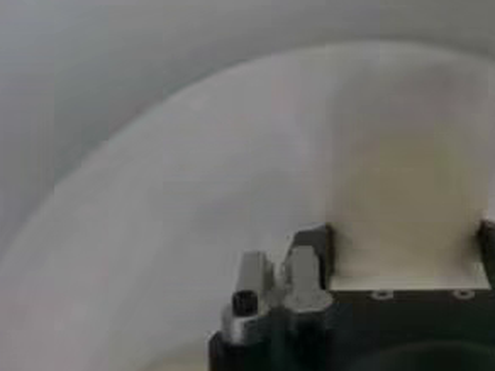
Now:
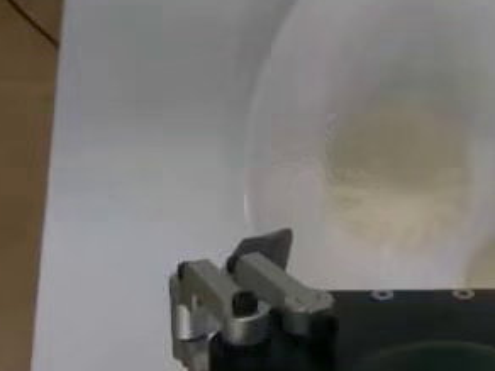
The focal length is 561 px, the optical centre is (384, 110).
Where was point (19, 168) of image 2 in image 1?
out of view
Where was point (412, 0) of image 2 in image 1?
[216, 202]
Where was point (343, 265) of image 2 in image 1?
out of view
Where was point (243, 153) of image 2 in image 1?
out of view
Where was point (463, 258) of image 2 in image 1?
out of view
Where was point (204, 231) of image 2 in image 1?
out of view
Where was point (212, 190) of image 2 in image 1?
out of view
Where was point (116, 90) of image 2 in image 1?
out of view
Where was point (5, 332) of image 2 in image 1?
out of view
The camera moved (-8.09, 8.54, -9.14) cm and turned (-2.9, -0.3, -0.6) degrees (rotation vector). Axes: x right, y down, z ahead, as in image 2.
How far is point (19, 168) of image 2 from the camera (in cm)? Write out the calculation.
Match in image 1: out of view, so can't triangulate
Estimated depth ≈ 100.0 cm
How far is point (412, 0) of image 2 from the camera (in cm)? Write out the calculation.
Match in image 1: (216, 202)
Lens distortion: small
Without the rotation = (216, 202) rotated by (2.9, 0.3, 0.6) degrees = (220, 171)
Disparity in x = 220 - 412 = -192 px
Pixels from centre = 220 - 384 = -164 px
Depth = (focal length · move right - pixels from centre · move ahead) / disparity = (561 · (-8.09) - (-164) · (-9.14)) / (-192) = (-4538.49 - 1498.96) / (-192) = -6037.45 / (-192) = 31.4 cm
